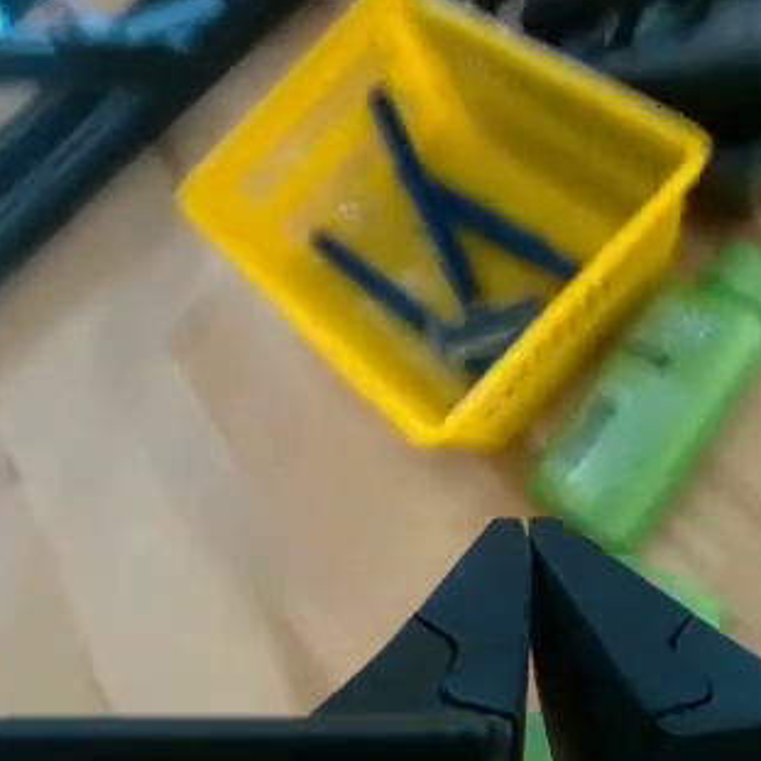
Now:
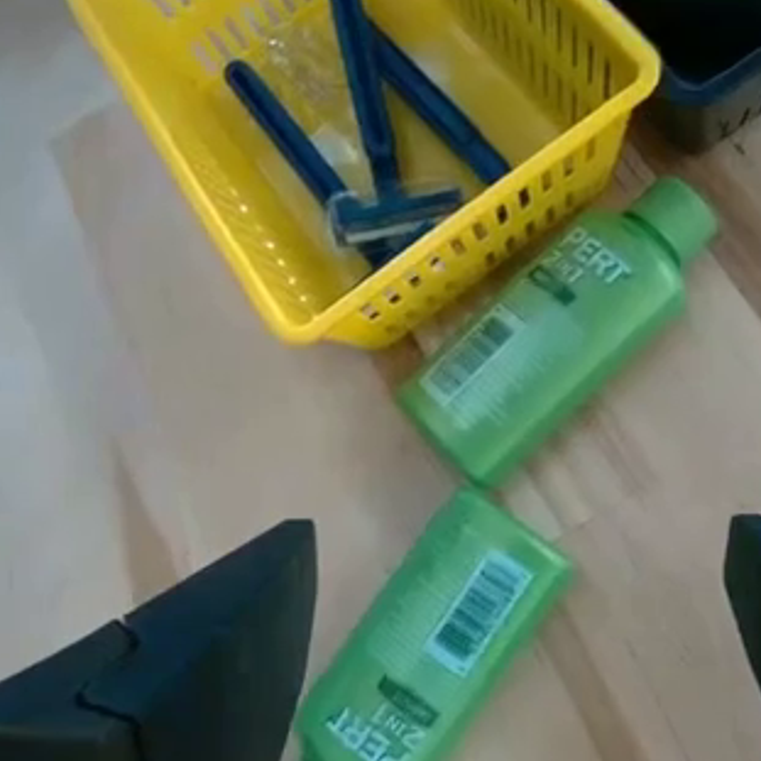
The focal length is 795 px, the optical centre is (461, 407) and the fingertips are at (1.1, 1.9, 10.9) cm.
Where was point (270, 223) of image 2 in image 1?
[380, 356]
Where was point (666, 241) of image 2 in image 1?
[745, 294]
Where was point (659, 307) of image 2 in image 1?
[749, 356]
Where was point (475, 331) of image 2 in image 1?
[586, 410]
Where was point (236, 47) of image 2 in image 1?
[316, 218]
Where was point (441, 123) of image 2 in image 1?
[509, 242]
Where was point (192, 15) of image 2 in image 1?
[280, 199]
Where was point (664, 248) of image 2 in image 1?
[744, 301]
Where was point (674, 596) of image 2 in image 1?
out of view
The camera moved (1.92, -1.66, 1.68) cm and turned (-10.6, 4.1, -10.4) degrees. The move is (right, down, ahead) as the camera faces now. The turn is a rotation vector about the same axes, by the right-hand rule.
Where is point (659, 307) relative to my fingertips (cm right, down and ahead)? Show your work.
In image 1: (749, 356)
Lens distortion: small
Without the rotation = (749, 356) rotated by (10.6, -4.1, 10.4) degrees = (710, 257)
Shift in x = 710 - 659 = 51 px
Pixels from centre = 710 - 461 = 249 px
Depth = (focal length * move right - pixels from centre * move ahead) / shift = (795 * 1.92 - 249 * 1.68) / 51 = (1526.4 - 418.32) / 51 = 1108.08 / 51 = 21.7 cm
Right of the camera = (x - centre x) * depth / focal length = (659 - 461) * 21.7 / 795 = 5.4 cm
Down from the camera = (y - centre y) * depth / focal length = (307 - 407) * 21.7 / 795 = -2.7 cm
Offset = (right, down, depth) - fingertips = (5.4, -2.7, 21.7) - (1.1, 1.9, 10.9) = (4.3, -4.6, 10.8) cm
If I closed now, would that point be between the fingertips? no
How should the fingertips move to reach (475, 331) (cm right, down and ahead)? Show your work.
In image 1: (586, 410)
Lens distortion: small
Without the rotation = (586, 410) rotated by (10.6, -4.1, 10.4) degrees = (541, 280)
Shift in x = 541 - 475 = 66 px
Pixels from centre = 541 - 461 = 80 px
Depth = (focal length * move right - pixels from centre * move ahead) / shift = (795 * 1.92 - 80 * 1.68) / 66 = (1526.4 - 134.4) / 66 = 1392 / 66 = 21.1 cm
Right of the camera = (x - centre x) * depth / focal length = (475 - 461) * 21.1 / 795 = 0.4 cm
Down from the camera = (y - centre y) * depth / focal length = (331 - 407) * 21.1 / 795 = -2.0 cm
Offset = (right, down, depth) - fingertips = (0.4, -2.0, 21.1) - (1.1, 1.9, 10.9) = (-0.7, -3.9, 10.2) cm
If I closed now, would that point be between the fingertips? no
